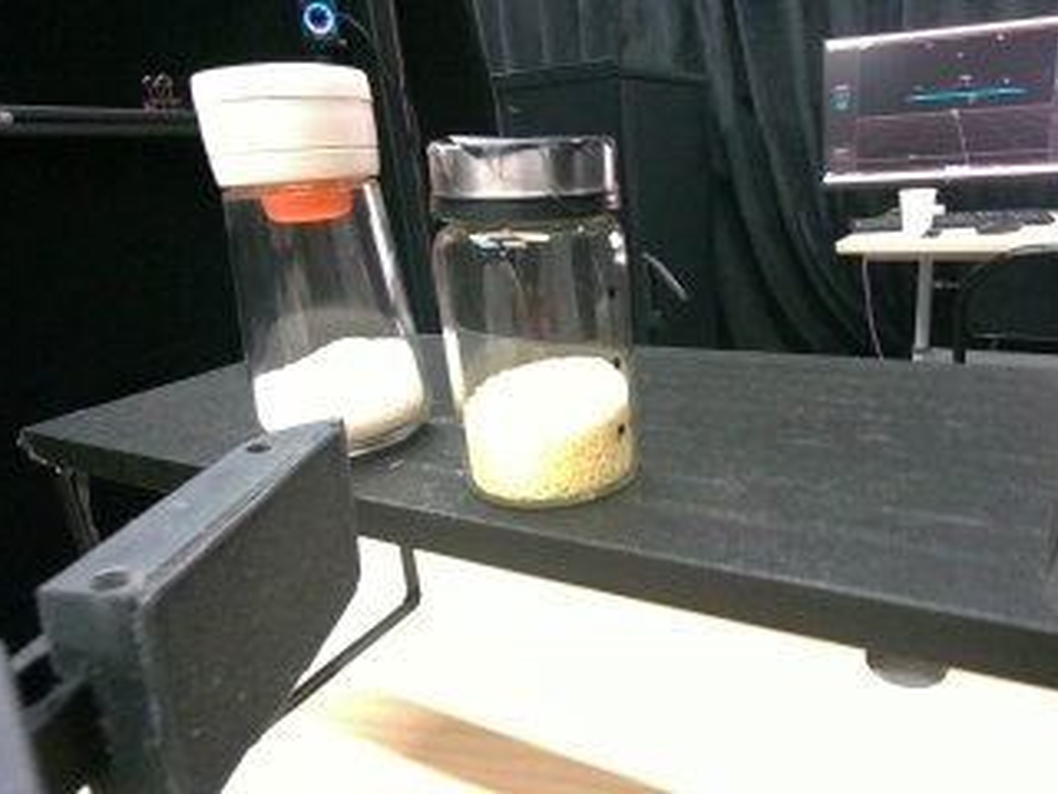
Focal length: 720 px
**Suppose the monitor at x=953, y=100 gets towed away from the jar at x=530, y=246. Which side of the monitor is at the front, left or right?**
right

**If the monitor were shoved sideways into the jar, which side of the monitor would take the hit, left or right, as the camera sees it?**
left

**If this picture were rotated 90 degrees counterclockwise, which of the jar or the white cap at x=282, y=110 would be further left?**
the white cap

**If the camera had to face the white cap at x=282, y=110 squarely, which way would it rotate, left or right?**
left

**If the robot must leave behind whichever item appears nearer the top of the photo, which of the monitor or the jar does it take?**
the jar

